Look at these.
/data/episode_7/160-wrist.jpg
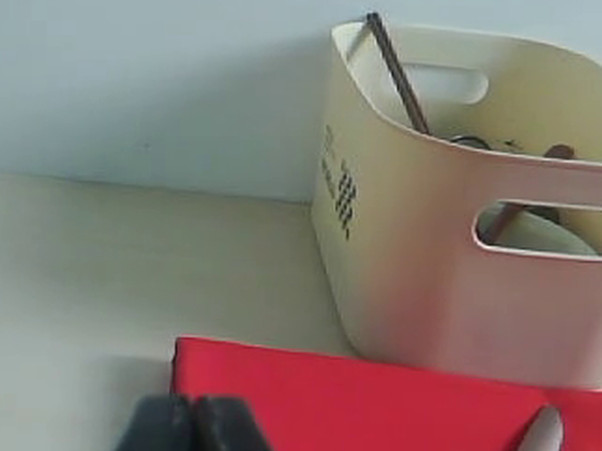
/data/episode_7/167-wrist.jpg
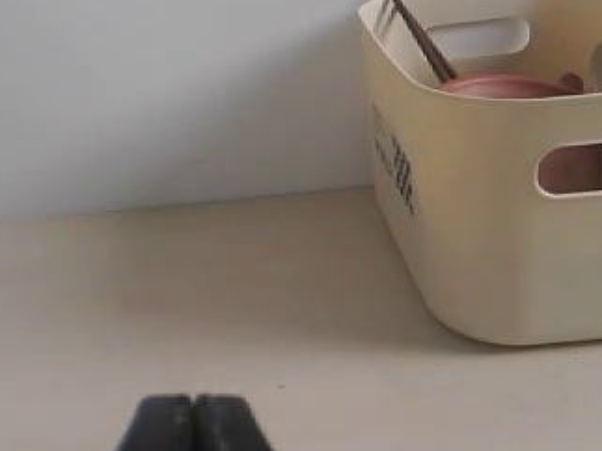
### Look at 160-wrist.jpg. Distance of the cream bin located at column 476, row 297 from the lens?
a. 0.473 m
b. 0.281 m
a

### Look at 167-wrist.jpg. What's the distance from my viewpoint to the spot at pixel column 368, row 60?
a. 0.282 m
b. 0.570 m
b

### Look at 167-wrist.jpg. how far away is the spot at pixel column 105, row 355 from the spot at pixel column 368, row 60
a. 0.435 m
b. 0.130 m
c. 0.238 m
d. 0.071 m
c

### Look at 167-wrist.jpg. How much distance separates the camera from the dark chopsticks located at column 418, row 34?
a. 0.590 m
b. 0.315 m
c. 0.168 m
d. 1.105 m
a

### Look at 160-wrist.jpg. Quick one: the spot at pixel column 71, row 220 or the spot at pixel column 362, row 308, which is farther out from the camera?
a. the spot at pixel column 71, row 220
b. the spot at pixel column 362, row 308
a

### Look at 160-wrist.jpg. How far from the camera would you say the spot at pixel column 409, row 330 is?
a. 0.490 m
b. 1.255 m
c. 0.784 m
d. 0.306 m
a

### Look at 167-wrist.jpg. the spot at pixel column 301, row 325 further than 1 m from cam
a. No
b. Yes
a

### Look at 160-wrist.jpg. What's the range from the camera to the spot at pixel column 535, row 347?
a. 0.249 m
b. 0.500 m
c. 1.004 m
b

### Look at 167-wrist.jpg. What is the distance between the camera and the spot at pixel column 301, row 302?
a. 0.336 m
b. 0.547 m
b

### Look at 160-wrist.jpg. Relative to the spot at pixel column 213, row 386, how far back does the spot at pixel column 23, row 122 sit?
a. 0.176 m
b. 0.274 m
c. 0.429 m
a

